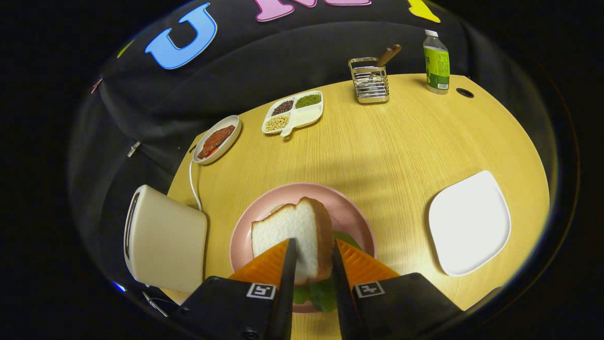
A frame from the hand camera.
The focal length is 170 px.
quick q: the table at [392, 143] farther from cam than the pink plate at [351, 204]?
yes

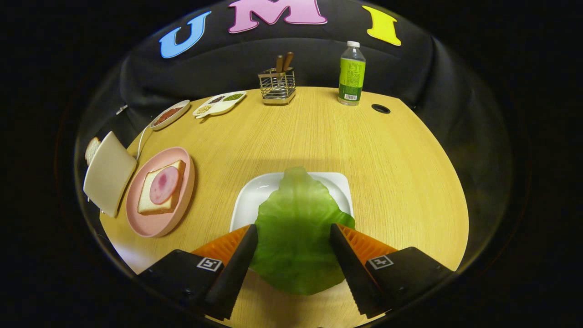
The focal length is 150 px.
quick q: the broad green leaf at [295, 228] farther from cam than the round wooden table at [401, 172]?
no

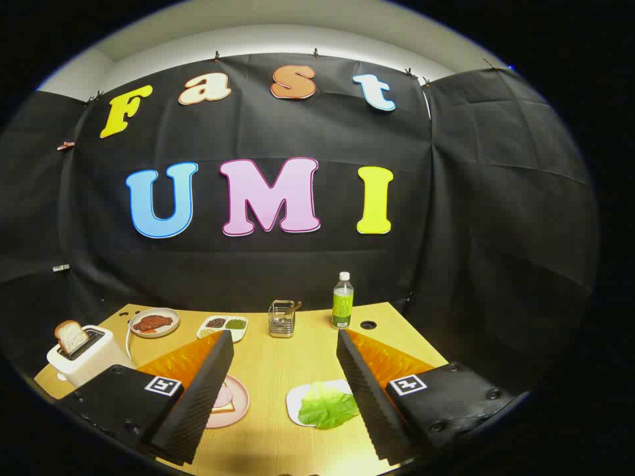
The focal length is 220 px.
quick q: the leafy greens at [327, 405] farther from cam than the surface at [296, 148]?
no

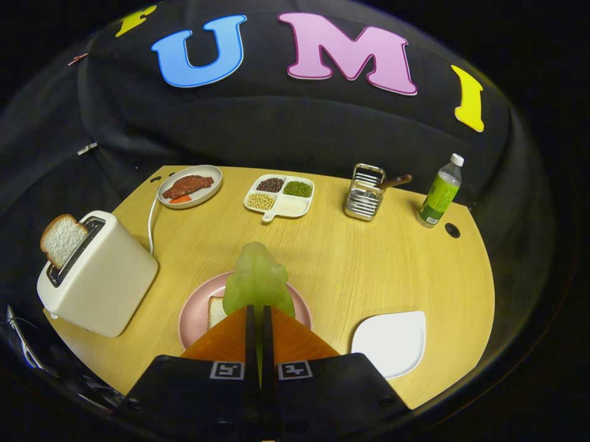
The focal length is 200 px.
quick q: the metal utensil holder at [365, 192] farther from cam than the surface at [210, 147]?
no

